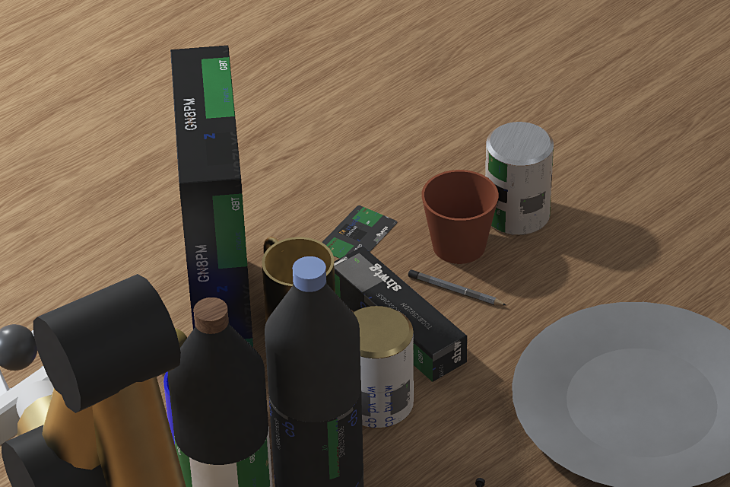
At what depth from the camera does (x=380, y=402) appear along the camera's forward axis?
225.4cm

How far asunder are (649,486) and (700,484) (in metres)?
0.06

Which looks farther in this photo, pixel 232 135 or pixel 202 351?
pixel 232 135

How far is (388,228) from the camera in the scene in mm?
2508

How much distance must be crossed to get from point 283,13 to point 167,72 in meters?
0.18

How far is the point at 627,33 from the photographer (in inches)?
108.99

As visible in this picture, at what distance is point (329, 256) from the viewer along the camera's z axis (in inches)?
92.71

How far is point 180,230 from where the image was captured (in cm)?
251.3

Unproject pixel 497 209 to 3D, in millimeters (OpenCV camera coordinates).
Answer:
(147, -38, 2477)

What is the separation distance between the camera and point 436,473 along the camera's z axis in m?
2.24

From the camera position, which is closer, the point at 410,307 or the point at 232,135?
the point at 232,135

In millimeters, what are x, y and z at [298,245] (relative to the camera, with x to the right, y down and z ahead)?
(-71, 2, 2376)

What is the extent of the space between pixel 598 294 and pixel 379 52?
0.49 metres

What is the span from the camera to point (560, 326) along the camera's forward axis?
7.761 ft

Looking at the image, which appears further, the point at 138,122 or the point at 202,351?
the point at 138,122

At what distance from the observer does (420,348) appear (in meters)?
2.32

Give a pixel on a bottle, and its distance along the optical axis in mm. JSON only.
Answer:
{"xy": [220, 405], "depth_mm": 1991}

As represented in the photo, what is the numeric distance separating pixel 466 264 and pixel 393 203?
0.13 metres

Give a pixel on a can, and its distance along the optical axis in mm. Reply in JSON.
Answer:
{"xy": [385, 366], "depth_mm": 2220}
